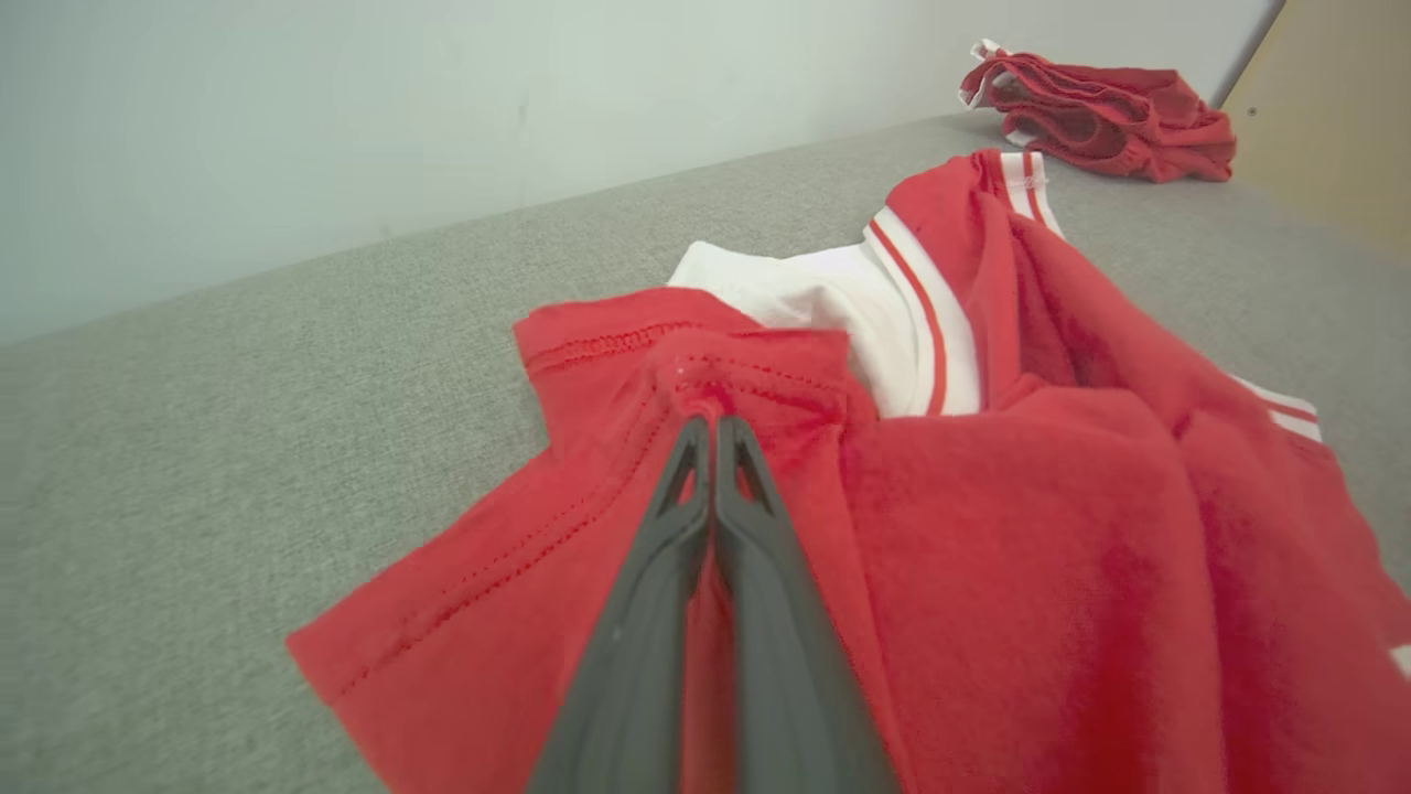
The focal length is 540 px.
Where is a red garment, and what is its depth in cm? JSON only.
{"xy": [1124, 122], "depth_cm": 31.7}
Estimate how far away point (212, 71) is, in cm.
29.6
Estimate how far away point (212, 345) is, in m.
0.18
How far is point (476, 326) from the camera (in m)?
0.19
